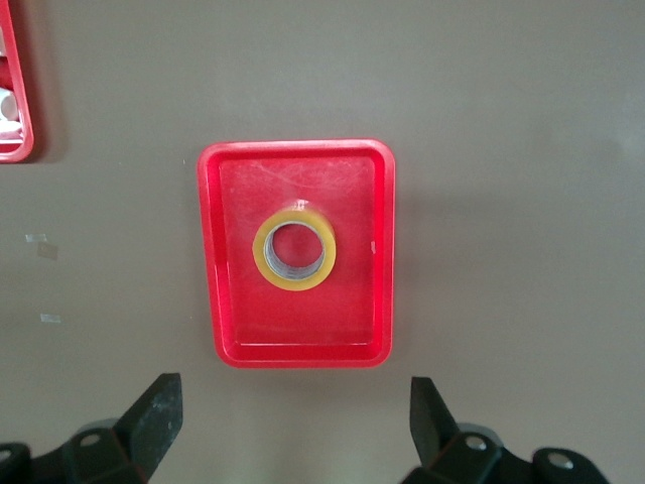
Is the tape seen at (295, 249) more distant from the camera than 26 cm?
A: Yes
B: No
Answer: A
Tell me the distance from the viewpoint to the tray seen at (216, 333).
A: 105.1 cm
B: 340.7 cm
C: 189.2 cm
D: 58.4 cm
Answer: D
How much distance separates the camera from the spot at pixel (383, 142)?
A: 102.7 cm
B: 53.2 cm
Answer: B
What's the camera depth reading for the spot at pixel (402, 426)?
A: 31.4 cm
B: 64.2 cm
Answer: B
